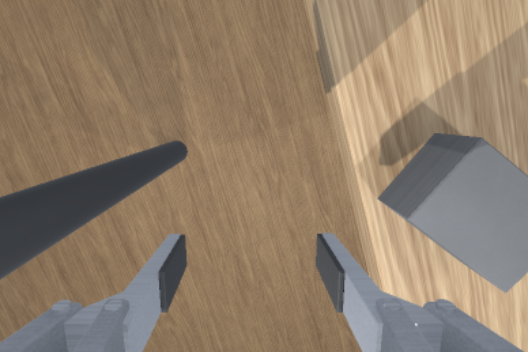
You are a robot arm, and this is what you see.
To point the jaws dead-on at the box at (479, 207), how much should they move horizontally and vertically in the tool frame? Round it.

5 in right and 1 in up should do it.

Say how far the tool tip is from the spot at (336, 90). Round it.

4 in, roughly.

